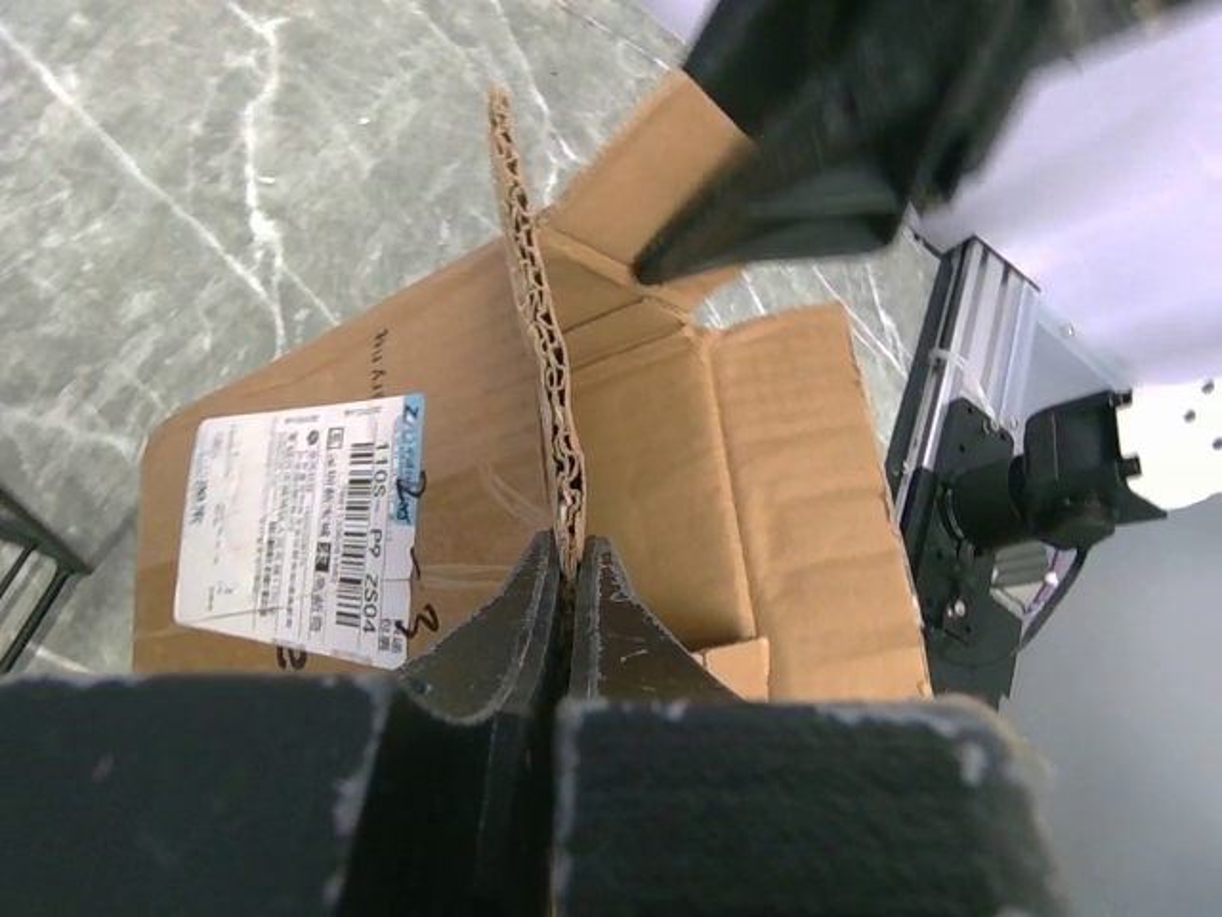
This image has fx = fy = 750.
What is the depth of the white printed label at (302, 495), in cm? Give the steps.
Real span ≈ 7.2 cm
Opposite edges: (288, 649), (311, 409)
Span in the image = √((311 - 288)² + (649 - 409)²) = 241 px
Distance from the camera = focal length × real span / span in the image = 750 × 7.2 / 241 = 22.4 cm
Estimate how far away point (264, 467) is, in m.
0.232
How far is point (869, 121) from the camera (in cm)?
17.7
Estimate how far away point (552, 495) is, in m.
0.144
